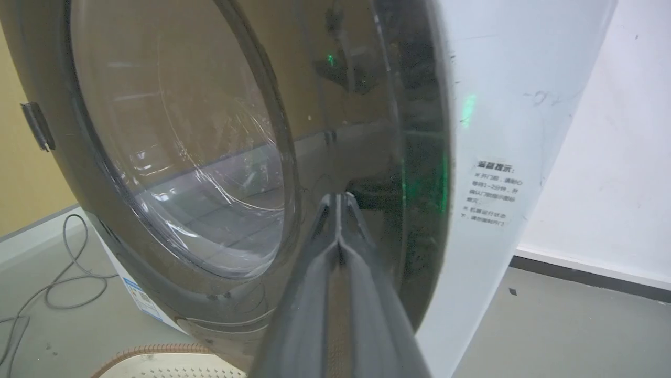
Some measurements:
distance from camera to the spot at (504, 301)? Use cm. 65.8
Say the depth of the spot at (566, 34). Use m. 0.121
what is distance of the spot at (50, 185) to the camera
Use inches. 31.3
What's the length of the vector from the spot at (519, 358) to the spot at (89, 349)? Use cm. 91.5
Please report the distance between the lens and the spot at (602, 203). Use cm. 60.1
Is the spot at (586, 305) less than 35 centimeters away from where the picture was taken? no
